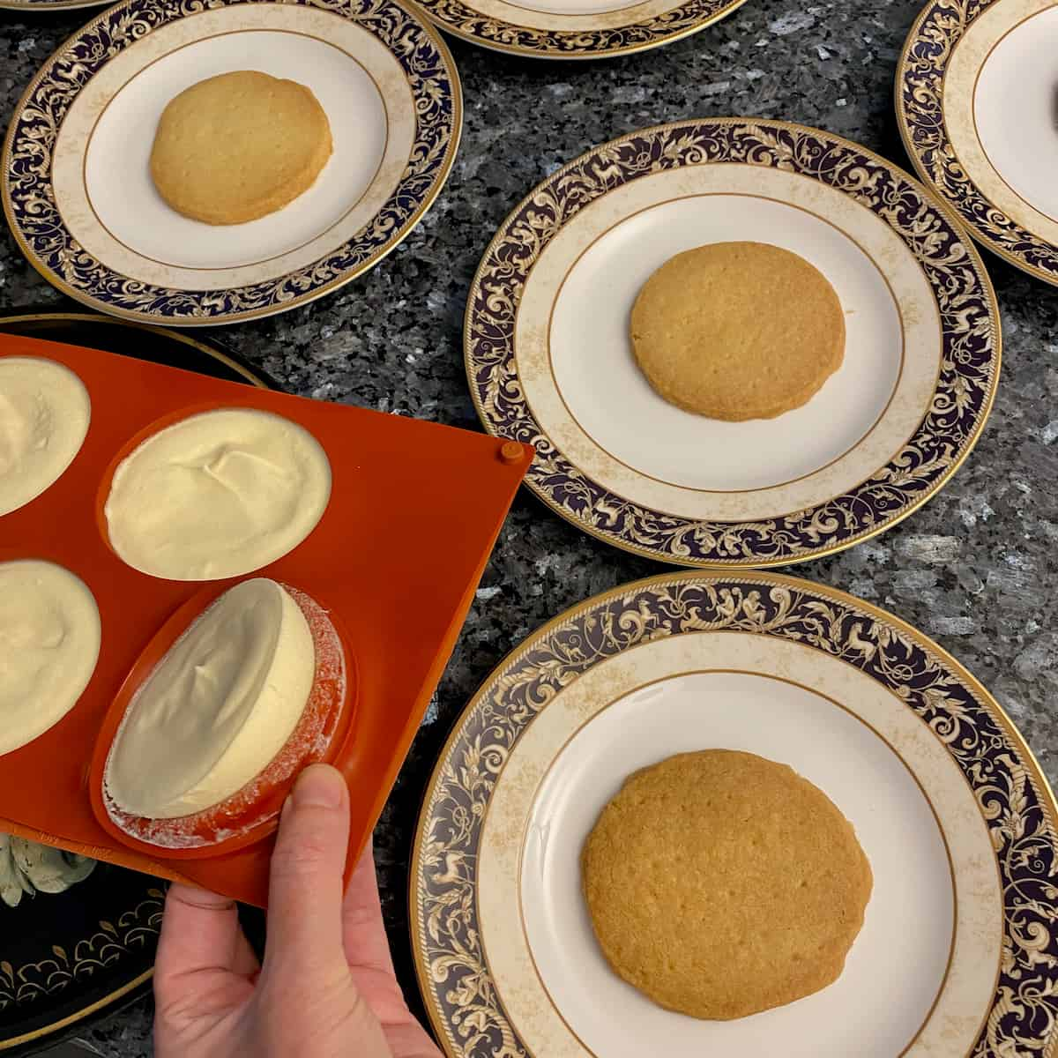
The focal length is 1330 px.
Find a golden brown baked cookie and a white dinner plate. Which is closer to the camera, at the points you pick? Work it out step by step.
Golden brown baked cookie: pixel (725, 884), depth ≈ 39.8 cm
White dinner plate: pixel (697, 457), depth ≈ 46.3 cm
Compare the depths: 39.8 < 46.3
Closer: golden brown baked cookie
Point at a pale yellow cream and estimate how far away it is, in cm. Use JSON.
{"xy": [215, 704], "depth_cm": 36.5}
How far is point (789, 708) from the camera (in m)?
0.42
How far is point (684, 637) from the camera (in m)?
0.42
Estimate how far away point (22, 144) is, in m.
0.53
